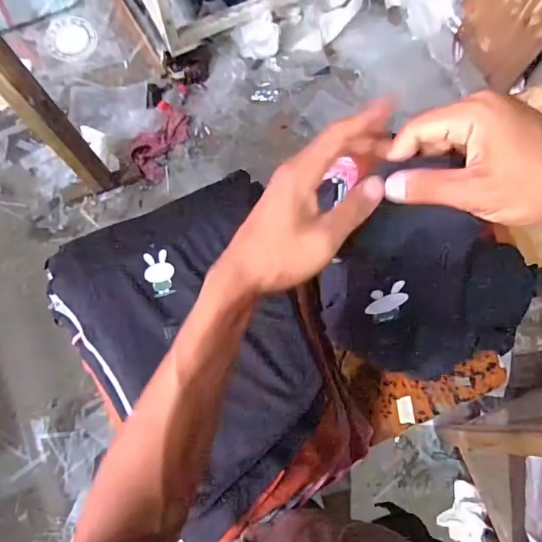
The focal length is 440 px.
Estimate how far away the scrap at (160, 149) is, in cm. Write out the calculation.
Edge pixels: (183, 112), (140, 178)
Actual span ≈ 29.5 cm
Span in the image = √((183 - 140)² + (178 - 112)²) = 79 px
Depth = focal length × actual span / span in the image = 440 × 29.5 / 79 = 164.3 cm
